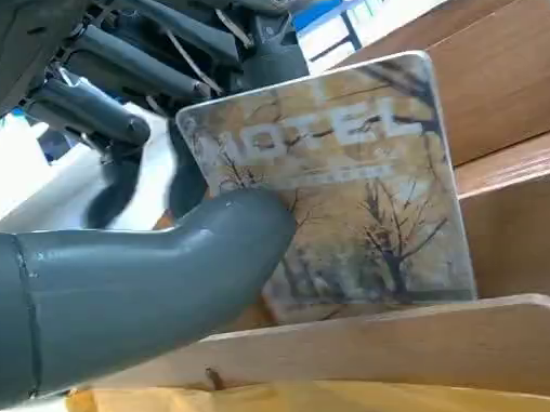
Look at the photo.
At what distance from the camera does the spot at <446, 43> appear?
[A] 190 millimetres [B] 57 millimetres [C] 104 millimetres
[A] 190 millimetres
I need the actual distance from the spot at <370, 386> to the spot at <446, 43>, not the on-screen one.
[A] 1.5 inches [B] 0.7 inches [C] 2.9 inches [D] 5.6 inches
[D] 5.6 inches
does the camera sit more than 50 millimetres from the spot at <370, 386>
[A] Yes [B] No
[A] Yes
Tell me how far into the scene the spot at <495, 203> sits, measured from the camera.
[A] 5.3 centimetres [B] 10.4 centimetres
[B] 10.4 centimetres
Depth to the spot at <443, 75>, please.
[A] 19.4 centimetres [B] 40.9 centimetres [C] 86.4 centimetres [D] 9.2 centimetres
[A] 19.4 centimetres
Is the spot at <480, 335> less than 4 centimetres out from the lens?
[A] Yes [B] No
[B] No
